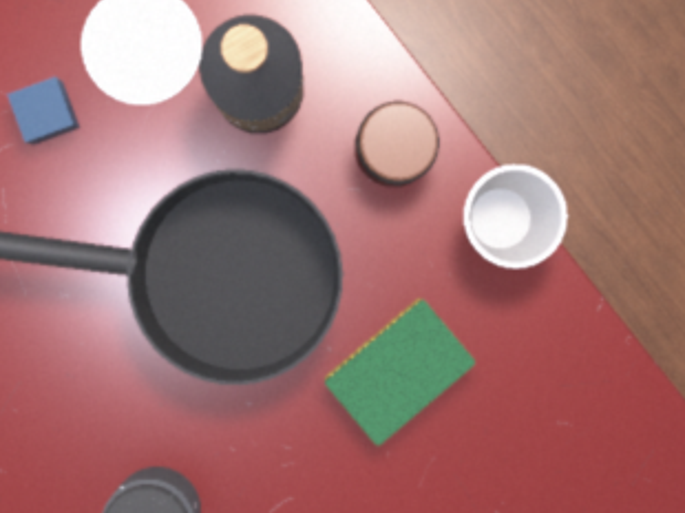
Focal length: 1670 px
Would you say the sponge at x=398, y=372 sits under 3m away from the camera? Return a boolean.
True
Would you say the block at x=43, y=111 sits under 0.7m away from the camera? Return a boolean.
False
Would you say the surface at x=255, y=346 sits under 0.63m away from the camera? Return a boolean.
False
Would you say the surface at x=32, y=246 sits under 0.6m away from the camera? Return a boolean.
False
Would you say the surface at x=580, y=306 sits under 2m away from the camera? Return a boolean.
True
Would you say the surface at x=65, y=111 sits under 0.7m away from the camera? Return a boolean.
False
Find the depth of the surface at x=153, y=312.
About 1.40m
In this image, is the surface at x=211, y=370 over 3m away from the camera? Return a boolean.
False
